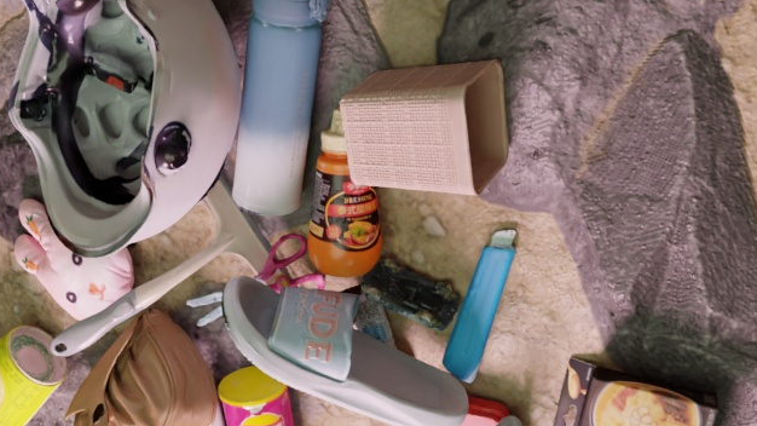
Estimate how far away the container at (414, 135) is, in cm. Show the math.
Opposite edges: (342, 127), (507, 127)
Actual span across the view ≈ 13.4 cm
Apparent span = 507 − 342 = 165 px
Focal length ≈ 1110 px
Depth = focal length × actual span ÷ apparent span = 1110 × 13.4 ÷ 165 = 90.1 cm
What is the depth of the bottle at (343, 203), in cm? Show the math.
Opposite edges: (338, 110), (337, 276)
Actual span across the view ≈ 14.6 cm
Apparent span = √((338 − 337)² + (276 − 110)²) = 166 px
Depth = focal length × actual span ÷ apparent span = 1110 × 14.6 ÷ 166 = 97.6 cm
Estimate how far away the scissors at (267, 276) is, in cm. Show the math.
Opposite edges: (198, 321), (324, 281)
Actual span across the view ≈ 12.5 cm
Apparent span = √((324 − 198)² + (321 − 281)²) = 132 px
Depth = focal length × actual span ÷ apparent span = 1110 × 12.5 ÷ 132 = 105.1 cm
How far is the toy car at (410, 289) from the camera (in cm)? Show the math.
Opposite edges: (362, 277), (455, 316)
Actual span across the view ≈ 9.1 cm
Apparent span = √((455 − 362)² + (316 − 277)²) = 101 px
Depth = focal length × actual span ÷ apparent span = 1110 × 9.1 ÷ 101 = 100.0 cm
